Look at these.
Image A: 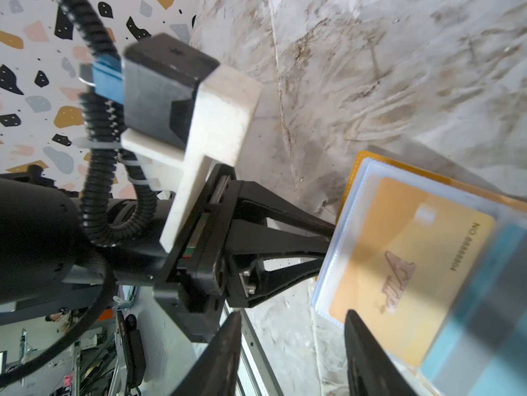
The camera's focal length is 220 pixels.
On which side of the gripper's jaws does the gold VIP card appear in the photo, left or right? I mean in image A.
right
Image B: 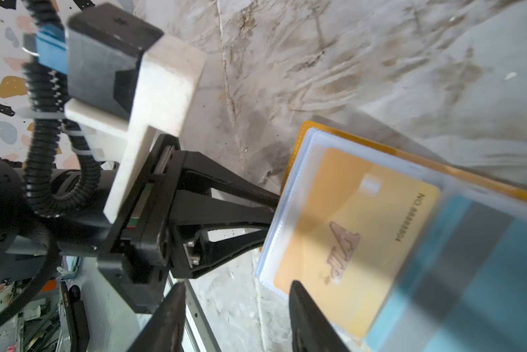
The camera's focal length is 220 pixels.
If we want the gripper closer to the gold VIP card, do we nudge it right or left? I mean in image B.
right
